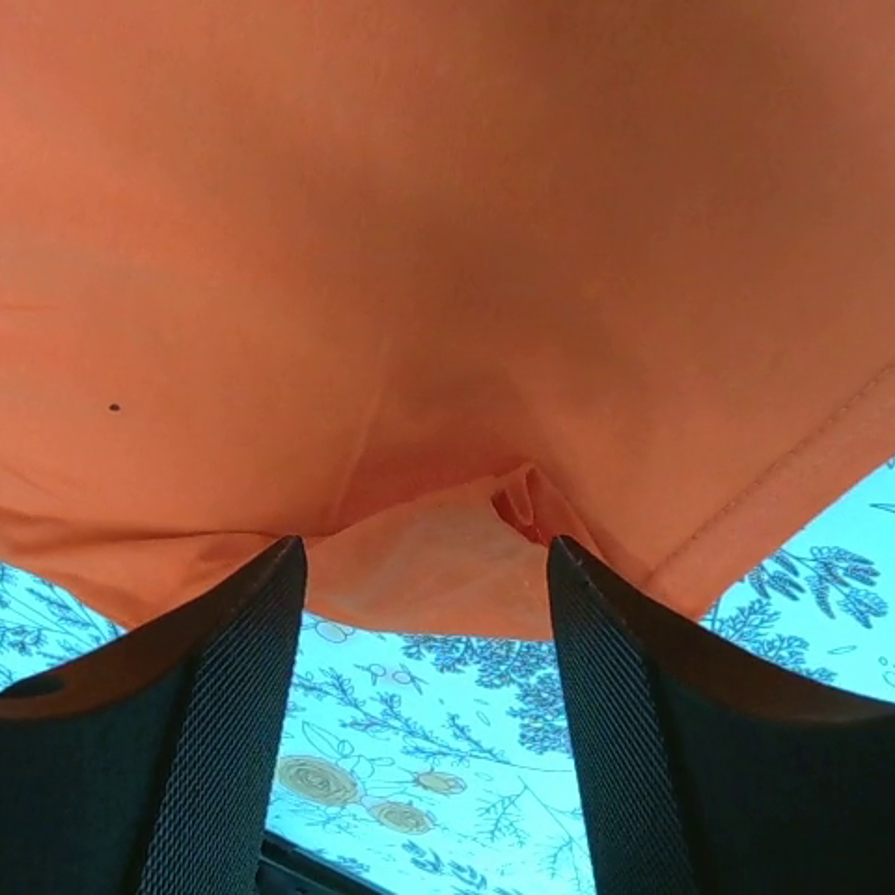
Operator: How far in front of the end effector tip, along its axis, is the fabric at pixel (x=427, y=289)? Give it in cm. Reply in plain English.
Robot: About 5.1 cm, forward only.
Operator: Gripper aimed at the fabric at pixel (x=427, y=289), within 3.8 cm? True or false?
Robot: true
